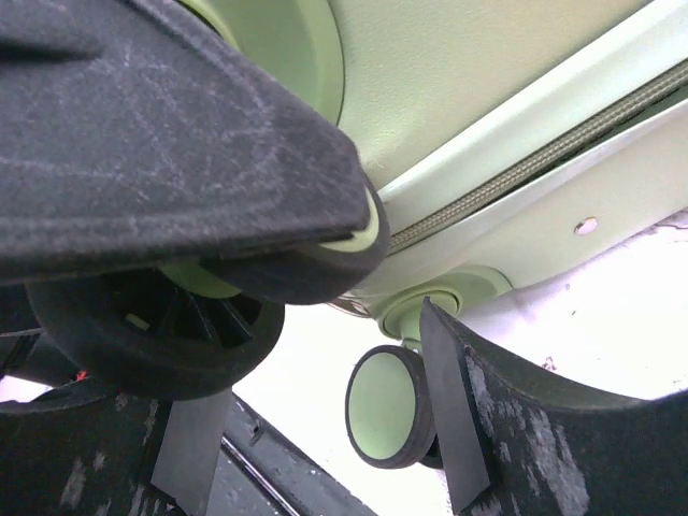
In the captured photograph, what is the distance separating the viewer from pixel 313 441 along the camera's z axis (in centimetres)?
26.2

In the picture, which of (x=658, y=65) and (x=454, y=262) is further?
(x=454, y=262)

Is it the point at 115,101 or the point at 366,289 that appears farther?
the point at 366,289

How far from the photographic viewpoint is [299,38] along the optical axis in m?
0.101

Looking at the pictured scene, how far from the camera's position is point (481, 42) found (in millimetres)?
108

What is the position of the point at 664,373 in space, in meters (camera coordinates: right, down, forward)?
(0.138, 0.049, 0.181)

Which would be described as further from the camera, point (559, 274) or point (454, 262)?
point (559, 274)

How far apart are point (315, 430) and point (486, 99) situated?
219 millimetres

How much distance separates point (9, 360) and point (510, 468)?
480 mm

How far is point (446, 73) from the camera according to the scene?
0.113 m

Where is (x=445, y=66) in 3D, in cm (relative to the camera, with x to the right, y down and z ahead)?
(2.6, -5.2, 11.1)

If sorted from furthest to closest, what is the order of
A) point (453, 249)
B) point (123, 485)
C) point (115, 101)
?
point (453, 249)
point (123, 485)
point (115, 101)

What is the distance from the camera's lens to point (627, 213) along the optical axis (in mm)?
178

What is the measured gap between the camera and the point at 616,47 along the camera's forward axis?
107 millimetres

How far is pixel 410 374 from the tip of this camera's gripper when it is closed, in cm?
4.5

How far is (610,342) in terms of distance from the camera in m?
0.197

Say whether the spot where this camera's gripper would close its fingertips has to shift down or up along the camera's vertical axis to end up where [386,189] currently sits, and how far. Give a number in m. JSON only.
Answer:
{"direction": "up", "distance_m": 0.042}

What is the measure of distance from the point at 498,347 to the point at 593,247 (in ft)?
0.409

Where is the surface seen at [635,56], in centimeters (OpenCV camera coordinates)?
(7.5, -5.3, 10.8)

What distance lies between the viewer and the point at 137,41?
45 mm

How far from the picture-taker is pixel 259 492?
0.888ft

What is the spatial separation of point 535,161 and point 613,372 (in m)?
0.122

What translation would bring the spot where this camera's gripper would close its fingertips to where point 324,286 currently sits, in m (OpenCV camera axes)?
(0.003, -0.016, -0.087)

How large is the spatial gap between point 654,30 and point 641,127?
2.9 centimetres

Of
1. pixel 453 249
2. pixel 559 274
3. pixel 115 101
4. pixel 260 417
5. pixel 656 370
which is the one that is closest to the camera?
pixel 115 101

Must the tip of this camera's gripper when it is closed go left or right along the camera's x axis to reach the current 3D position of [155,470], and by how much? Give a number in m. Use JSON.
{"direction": "left", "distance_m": 0.032}

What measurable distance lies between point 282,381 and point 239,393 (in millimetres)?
41
